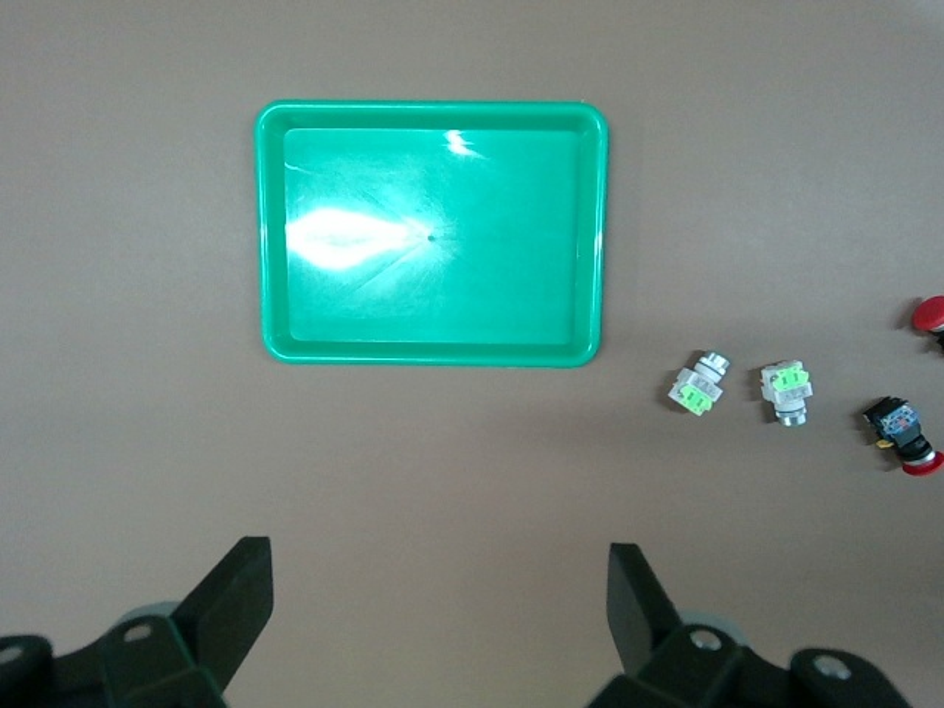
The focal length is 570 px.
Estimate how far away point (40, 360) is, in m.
0.600
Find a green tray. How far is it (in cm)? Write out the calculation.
Location: (431, 232)
Edges: (260, 230), (602, 235)
Size in the image = sqrt((602 - 260)^2 + (235 - 230)^2) = 342 px
Physical size: about 33.4 cm
Depth = focal length * physical size / size in the image = 570 * 33.4 / 342 = 55.7 cm
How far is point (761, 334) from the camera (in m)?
0.593
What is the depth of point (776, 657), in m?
0.647
